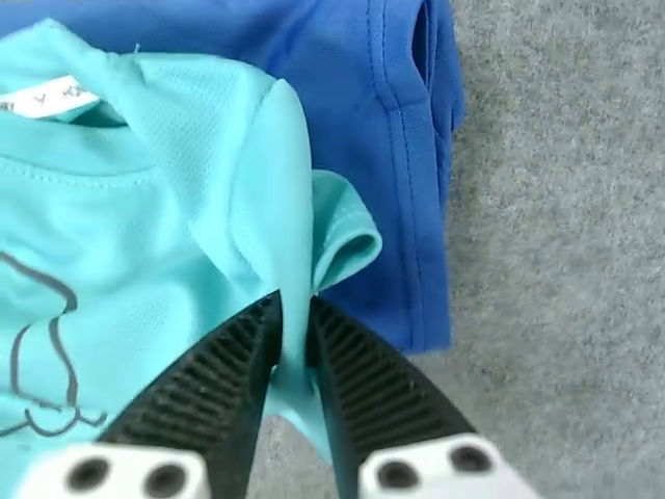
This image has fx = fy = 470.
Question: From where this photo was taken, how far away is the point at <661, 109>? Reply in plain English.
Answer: Roughly 0.223 m from the viewpoint.

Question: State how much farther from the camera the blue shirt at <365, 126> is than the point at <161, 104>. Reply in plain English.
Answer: Around 0.034 m, I think.

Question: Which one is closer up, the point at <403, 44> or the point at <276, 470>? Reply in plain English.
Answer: The point at <403, 44>.

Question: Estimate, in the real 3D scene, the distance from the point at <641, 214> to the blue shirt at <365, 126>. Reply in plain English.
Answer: Roughly 0.155 m in a straight line.

